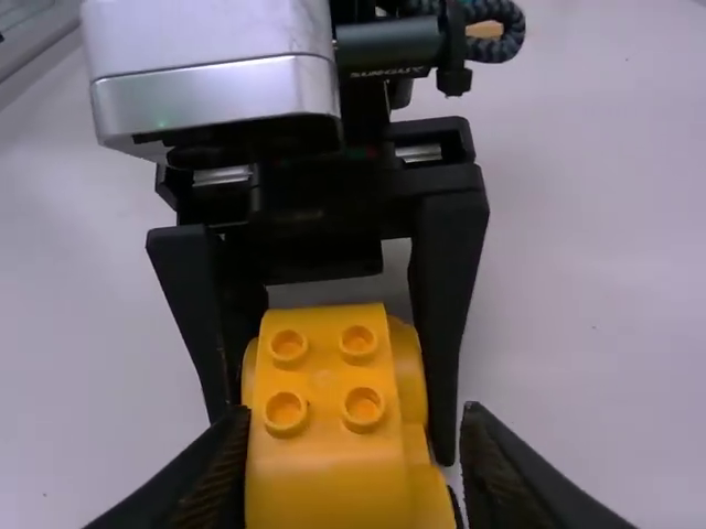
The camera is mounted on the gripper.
To line the gripper up with the yellow block near (334,390), it should move 0.005 m to the left and 0.004 m up.
The yellow block near (334,390) has a depth from the camera of 0.099 m.
